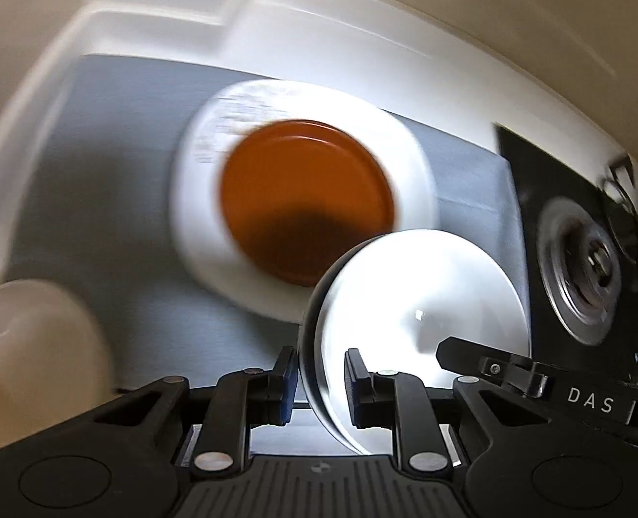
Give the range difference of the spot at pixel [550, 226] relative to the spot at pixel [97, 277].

How much farther the spot at pixel [550, 226] is than the spot at pixel [97, 277] from the camera: 168 mm.

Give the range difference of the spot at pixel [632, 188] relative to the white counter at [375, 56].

How much farther the spot at pixel [632, 188] is than the white counter at [375, 56] from the camera: 112 mm.

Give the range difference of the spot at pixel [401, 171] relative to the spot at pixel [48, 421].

How much farther the spot at pixel [401, 171] is than the spot at pixel [48, 421] from the camera: 131 mm.

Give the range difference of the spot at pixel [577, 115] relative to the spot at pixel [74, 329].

How much farther the spot at pixel [577, 115] is than the spot at pixel [74, 329] from the camera: 239 mm.

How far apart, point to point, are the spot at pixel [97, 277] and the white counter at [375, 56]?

The distance of the spot at pixel [97, 277] from the white counter at [375, 56] is about 383 mm.

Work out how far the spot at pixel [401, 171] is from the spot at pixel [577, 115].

A string stretched from the spot at pixel [401, 171] to the spot at pixel [577, 115] would measure 407 mm.

